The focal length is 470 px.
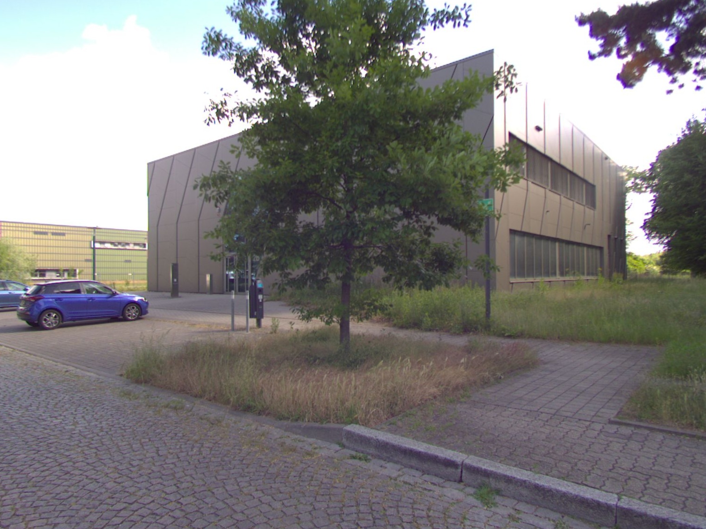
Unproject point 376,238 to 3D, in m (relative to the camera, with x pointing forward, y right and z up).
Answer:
(6.23, 0.31, 0.34)

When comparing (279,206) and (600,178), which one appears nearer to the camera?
(279,206)

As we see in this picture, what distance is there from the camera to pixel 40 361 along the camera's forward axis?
8.85 m

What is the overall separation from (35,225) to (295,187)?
86.3 m

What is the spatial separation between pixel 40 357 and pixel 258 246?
5.73m

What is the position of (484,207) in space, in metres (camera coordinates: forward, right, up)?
(6.57, 1.79, 0.76)

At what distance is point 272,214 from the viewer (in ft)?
24.1

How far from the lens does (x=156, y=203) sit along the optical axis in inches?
1366

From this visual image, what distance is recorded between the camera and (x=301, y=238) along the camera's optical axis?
6843 millimetres

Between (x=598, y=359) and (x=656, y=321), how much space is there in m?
5.27

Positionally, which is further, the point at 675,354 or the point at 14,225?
the point at 14,225

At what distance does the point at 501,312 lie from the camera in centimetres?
1312

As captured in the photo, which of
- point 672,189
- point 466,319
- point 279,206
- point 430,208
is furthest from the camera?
point 672,189

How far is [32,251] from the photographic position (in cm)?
7467

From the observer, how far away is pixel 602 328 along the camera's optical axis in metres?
10.3

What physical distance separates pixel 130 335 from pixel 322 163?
8.91 metres

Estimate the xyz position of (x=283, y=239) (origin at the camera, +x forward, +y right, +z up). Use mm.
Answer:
(6479, -981, 335)

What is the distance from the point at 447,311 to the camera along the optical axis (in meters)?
12.6

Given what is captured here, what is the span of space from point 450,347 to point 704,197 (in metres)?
44.0

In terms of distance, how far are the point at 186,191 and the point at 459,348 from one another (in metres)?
27.8

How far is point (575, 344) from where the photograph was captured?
383 inches

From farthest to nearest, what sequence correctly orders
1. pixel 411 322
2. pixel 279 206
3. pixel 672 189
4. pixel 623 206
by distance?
pixel 672 189, pixel 623 206, pixel 411 322, pixel 279 206

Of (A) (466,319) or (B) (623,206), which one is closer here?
(A) (466,319)
